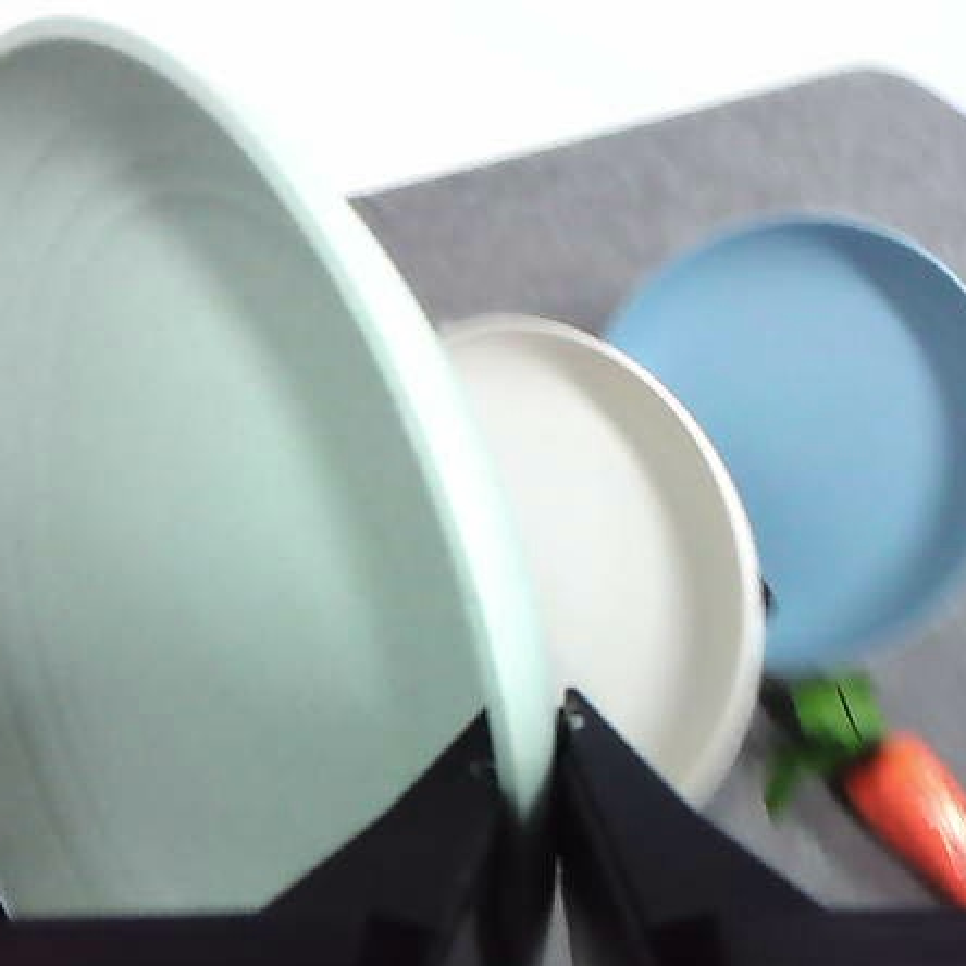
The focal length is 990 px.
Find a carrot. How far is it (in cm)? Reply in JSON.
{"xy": [906, 795], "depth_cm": 41.0}
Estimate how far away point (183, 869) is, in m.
0.204
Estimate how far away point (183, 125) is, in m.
0.142
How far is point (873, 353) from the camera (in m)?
0.413
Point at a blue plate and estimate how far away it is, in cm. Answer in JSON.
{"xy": [838, 364], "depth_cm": 42.1}
